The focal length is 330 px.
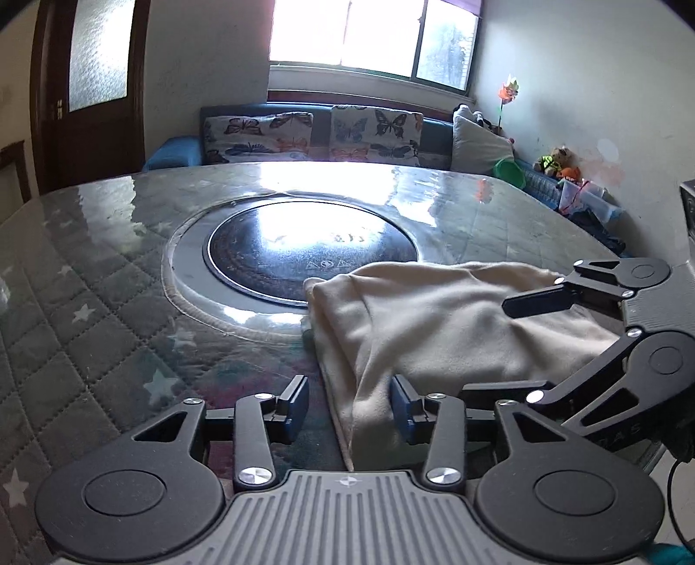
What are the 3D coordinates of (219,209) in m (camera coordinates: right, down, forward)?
(-0.170, -0.126, 0.385)

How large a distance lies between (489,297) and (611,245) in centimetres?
168.5

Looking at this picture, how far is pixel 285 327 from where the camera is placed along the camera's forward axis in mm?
229

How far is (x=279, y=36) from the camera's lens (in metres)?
1.842

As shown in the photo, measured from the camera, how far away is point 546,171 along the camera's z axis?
6.334 ft

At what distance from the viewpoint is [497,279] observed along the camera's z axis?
28.3 centimetres

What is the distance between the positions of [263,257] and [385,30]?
9.691 feet

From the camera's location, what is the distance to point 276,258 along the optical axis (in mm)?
305

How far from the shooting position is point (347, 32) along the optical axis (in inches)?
77.98

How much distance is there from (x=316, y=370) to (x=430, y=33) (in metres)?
3.312

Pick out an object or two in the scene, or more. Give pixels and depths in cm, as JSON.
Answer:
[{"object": "cushioned bench", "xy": [317, 134], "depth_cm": 170.1}, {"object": "quilted table", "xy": [86, 330], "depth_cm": 18.9}, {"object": "cream garment", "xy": [438, 321], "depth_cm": 21.5}]

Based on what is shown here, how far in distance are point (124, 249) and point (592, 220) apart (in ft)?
6.741

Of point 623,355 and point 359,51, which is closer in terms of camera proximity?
point 623,355

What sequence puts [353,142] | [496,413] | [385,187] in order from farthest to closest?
[353,142], [385,187], [496,413]

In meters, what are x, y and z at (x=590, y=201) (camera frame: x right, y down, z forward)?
(1.503, -0.651, 1.526)

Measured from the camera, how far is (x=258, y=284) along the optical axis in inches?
10.62

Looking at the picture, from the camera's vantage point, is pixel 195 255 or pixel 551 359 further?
pixel 195 255

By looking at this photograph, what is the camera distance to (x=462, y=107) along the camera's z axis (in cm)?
202.7
